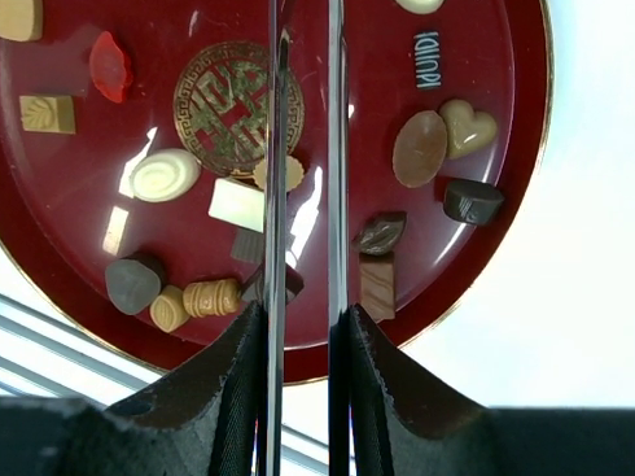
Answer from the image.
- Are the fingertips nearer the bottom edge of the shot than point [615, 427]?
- No.
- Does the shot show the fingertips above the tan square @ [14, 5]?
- No.
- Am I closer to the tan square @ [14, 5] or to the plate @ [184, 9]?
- The plate.
